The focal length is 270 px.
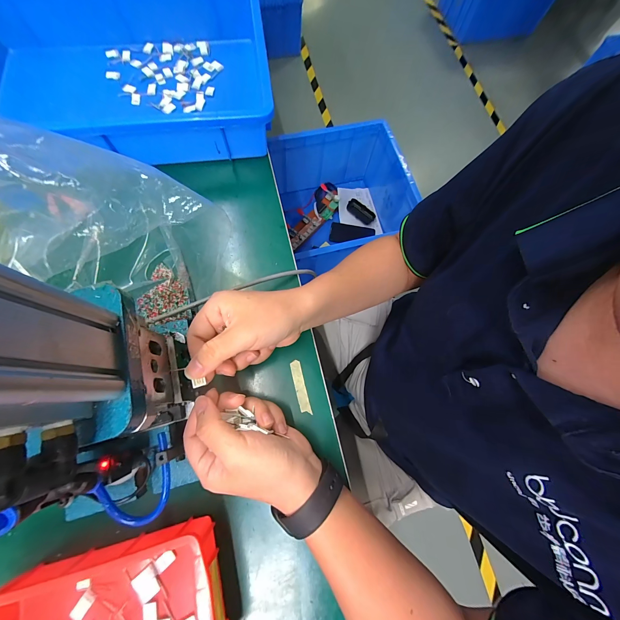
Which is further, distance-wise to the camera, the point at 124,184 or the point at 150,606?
the point at 124,184

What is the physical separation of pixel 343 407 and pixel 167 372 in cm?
43.2

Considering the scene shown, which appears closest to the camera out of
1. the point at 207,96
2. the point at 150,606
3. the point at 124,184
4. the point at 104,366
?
the point at 104,366

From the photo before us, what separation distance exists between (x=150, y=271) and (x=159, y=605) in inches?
13.74

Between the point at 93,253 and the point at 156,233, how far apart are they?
82mm

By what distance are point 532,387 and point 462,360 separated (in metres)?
0.072

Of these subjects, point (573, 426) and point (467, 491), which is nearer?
point (573, 426)

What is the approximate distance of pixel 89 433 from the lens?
0.142m

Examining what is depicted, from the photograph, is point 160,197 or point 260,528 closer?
point 260,528

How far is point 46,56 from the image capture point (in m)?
0.451

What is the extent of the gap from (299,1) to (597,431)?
2206 millimetres

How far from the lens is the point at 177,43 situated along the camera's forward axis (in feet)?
1.496

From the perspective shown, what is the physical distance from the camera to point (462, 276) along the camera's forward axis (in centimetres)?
26.3

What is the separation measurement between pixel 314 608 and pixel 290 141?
964 millimetres

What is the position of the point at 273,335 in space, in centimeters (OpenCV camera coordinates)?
(-3.4, 2.4, 25.4)

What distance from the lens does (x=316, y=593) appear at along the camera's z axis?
26.5cm

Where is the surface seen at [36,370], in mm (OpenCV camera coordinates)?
(-105, 23, 103)

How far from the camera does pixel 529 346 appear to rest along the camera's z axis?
174 mm

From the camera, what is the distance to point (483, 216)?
0.245 m

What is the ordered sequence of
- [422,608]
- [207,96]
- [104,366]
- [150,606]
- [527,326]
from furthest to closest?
[207,96] → [150,606] → [422,608] → [527,326] → [104,366]

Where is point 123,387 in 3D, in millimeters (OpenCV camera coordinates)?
(-104, 44, 150)

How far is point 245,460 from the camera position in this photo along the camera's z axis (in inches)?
8.38

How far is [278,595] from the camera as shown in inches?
10.40
